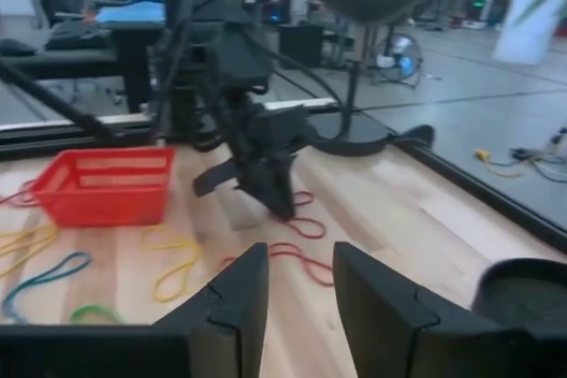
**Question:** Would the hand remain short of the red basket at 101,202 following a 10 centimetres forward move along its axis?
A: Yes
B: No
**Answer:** A

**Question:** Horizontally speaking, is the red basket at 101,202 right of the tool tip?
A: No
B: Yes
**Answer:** A

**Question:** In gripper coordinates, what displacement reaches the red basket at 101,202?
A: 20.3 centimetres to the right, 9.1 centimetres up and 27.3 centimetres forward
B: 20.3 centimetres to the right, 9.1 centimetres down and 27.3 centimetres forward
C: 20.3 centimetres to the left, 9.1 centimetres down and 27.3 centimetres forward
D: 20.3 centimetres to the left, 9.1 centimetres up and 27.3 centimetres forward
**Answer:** C

